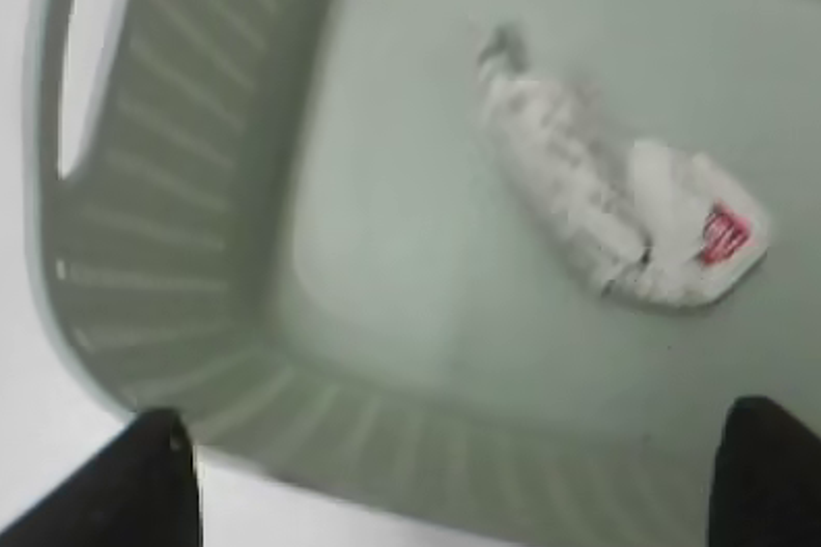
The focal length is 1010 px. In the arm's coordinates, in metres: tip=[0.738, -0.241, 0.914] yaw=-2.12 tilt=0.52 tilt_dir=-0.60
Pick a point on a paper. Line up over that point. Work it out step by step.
Paper: at (604, 199)
Where the gripper would land: (443, 434)
Gap right in the picture ~ 0.034 m
Gap up in the picture ~ 0.049 m
Picture right, in the arm's axes = (cos(yaw), sin(yaw)) = (cos(-2.12), sin(-2.12)) = (-0.522, -0.853)
Picture up, in the arm's axes = (-sin(yaw), cos(yaw)) = (0.853, -0.522)
Move = gap right * picture right + gap up * picture up = 0.034 * (-0.522, -0.853) + 0.049 * (0.853, -0.522) = (0.024, -0.055) m
Target = tip + move = (0.738, -0.241) + (0.024, -0.055) = (0.762, -0.296) m
Distance to move = sqrt(0.024**2 + (-0.055)**2) = 0.060 m
Lined up before the move (within 0.02 m)? 0.060 >= 0.02, so no
